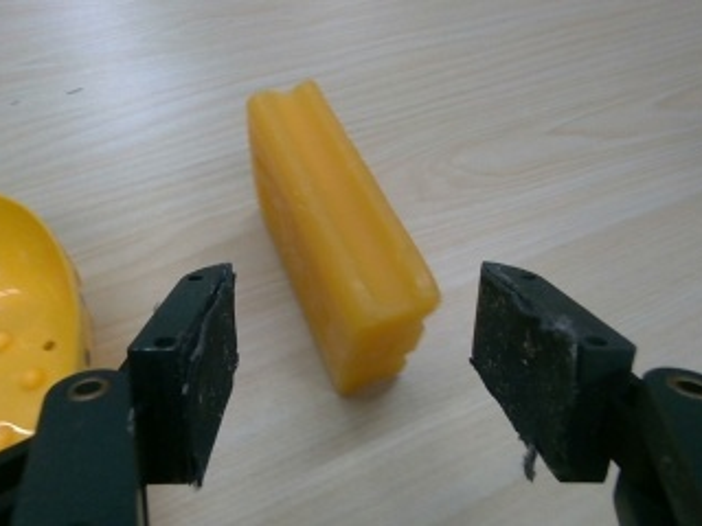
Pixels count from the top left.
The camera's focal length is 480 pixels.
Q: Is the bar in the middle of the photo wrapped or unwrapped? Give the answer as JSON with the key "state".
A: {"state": "unwrapped"}
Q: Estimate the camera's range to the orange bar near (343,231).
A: 150 mm
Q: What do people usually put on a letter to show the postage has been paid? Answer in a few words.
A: A postage stamp
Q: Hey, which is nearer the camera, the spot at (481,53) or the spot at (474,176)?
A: The spot at (474,176)
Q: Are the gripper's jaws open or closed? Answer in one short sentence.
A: The gripper's jaws are open.
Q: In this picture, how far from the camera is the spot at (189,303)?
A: 81 mm
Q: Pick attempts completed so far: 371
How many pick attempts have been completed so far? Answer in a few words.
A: 371 pick attempts
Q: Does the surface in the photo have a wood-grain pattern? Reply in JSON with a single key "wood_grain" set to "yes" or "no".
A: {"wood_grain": "yes"}
